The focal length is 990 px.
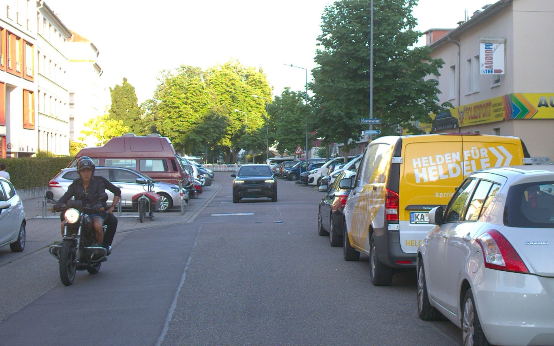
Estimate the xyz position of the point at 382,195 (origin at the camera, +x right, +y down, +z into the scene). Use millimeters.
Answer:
(1301, 313, 12027)

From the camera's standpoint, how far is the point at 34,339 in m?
8.82

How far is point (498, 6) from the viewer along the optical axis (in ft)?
155

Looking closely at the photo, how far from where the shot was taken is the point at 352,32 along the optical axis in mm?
41710

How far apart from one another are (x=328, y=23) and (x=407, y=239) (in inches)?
1276

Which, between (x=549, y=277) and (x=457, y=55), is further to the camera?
(x=457, y=55)

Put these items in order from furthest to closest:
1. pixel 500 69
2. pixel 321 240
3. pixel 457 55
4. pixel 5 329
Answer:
1. pixel 457 55
2. pixel 500 69
3. pixel 321 240
4. pixel 5 329

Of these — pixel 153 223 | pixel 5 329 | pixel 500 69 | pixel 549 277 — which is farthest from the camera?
pixel 500 69

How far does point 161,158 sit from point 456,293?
26.6 m

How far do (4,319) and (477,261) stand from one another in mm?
5260

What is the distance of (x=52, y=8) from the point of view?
78.0m

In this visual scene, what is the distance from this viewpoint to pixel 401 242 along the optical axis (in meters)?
11.3

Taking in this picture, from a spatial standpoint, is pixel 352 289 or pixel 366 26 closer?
pixel 352 289

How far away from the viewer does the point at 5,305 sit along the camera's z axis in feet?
37.4

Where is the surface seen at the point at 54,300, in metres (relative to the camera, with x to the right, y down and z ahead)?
(-2.56, 1.51, 11.44)

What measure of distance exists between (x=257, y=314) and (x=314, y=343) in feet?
5.39

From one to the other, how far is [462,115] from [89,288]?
39491mm

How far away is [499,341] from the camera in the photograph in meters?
6.69

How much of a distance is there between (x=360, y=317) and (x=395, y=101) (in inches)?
1335

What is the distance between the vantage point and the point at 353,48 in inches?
1638

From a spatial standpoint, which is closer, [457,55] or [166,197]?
[166,197]

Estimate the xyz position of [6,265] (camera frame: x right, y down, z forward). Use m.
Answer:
(-4.44, 1.57, 16.31)

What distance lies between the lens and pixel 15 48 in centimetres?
6486
